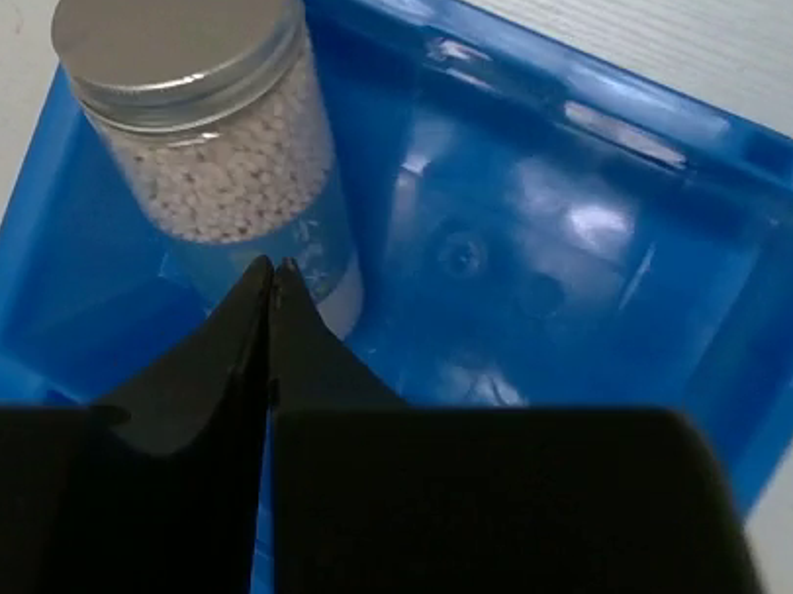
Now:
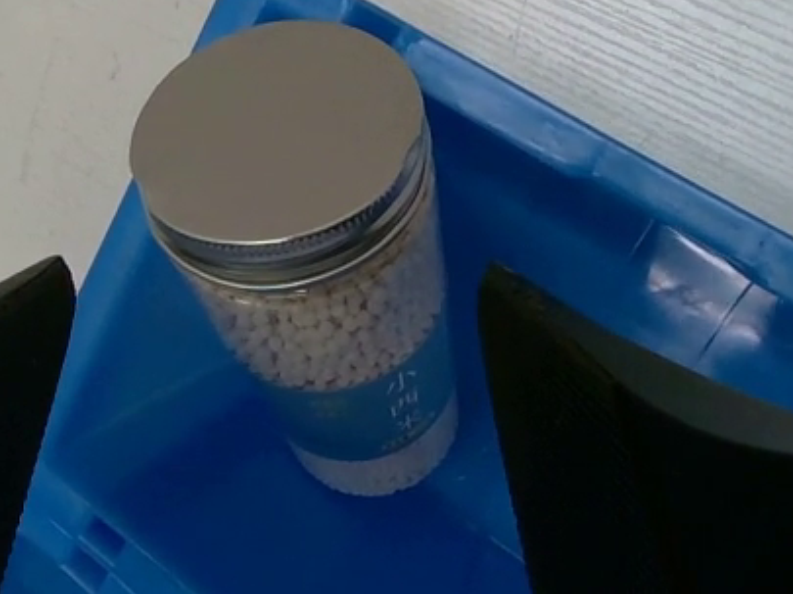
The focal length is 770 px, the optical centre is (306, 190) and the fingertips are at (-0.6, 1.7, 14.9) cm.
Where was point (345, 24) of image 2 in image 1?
out of view
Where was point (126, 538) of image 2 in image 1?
[80, 399]
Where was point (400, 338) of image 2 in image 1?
[296, 185]
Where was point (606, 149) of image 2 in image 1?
[443, 5]
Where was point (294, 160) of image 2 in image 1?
[190, 24]
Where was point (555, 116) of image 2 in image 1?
out of view
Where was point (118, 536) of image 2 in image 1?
[73, 400]
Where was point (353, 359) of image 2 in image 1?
[258, 203]
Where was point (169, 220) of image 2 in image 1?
[90, 77]
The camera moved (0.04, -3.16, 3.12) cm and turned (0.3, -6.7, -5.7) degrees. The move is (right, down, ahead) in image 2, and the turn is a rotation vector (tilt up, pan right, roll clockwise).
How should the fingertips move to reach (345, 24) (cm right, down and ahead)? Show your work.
Match in image 1: out of view, so can't triangulate
Depth by eye ≈ 16.4 cm
Right of the camera = (x - centre x) · depth / focal length = (345 - 306) · 16.4 / 770 = 0.8 cm
Down from the camera = (y - centre y) · depth / focal length = (24 - 190) · 16.4 / 770 = -3.5 cm
Offset = (right, down, depth) - fingertips = (0.8, -3.5, 16.4) - (-0.6, 1.7, 14.9) = (1.4, -5.2, 1.5) cm
Is that point where the fingertips would close? no
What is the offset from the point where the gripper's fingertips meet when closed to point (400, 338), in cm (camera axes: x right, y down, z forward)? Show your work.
Match in image 1: (296, 185)
Lens distortion: small
Without the rotation = (296, 185) rotated by (-0.3, 6.7, 5.7) degrees = (387, 193)
Shift in y = 193 - 338 = -145 px
Pixels from centre = 193 - 190 = 3 px
Depth = (focal length · move down - pixels from centre · move ahead) / shift = (770 · (-3.16) - 3 · 3.12) / (-145) = (-2433.2 - 9.36) / (-145) = -2442.56 / (-145) = 16.8 cm
Right of the camera = (x - centre x) · depth / focal length = (400 - 306) · 16.8 / 770 = 2.1 cm
Down from the camera = (y - centre y) · depth / focal length = (338 - 190) · 16.8 / 770 = 3.2 cm
Offset = (right, down, depth) - fingertips = (2.1, 3.2, 16.8) - (-0.6, 1.7, 14.9) = (2.7, 1.5, 1.9) cm
Is that point where the fingertips would close? no
